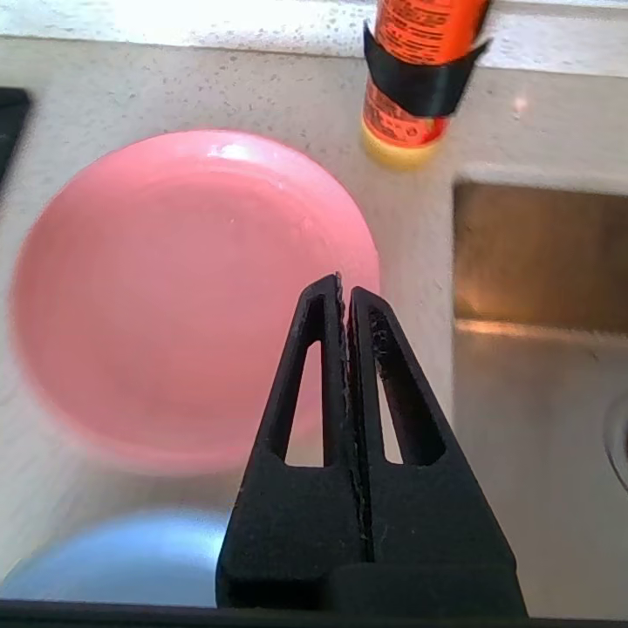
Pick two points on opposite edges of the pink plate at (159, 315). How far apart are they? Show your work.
True size: about 20.0 cm
Edges: (74, 428), (288, 148)
Apparent size = sqrt((288 - 74)^2 + (428 - 148)^2) = 352 px
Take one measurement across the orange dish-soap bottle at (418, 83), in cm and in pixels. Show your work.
True size: about 5.5 cm
Edges: (368, 82), (466, 85)
Apparent size = sqrt((466 - 368)^2 + (85 - 82)^2) = 98 px
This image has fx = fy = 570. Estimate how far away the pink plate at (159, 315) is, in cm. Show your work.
Distance from the camera = focal length * true size / apparent size = 570 * 20.0 / 352 = 32.4 cm
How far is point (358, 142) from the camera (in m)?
0.372
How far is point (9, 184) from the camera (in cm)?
36.0
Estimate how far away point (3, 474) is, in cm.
27.8
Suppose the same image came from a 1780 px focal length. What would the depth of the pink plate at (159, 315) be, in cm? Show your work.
Distance from the camera = focal length * true size / apparent size = 1780 * 20.0 / 352 = 101.1 cm
